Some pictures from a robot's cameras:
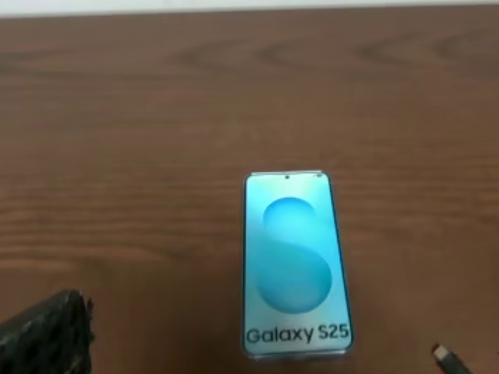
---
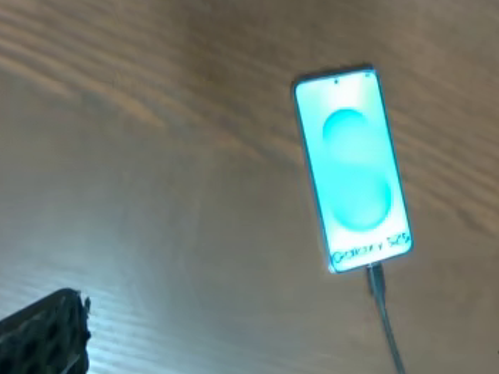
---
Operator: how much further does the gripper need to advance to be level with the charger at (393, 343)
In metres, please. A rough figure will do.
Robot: 0.19
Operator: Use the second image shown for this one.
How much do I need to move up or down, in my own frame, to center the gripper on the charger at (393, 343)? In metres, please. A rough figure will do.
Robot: 0.22 down
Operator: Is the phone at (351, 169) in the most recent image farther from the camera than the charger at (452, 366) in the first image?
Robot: yep
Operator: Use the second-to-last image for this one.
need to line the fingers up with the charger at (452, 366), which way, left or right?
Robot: right
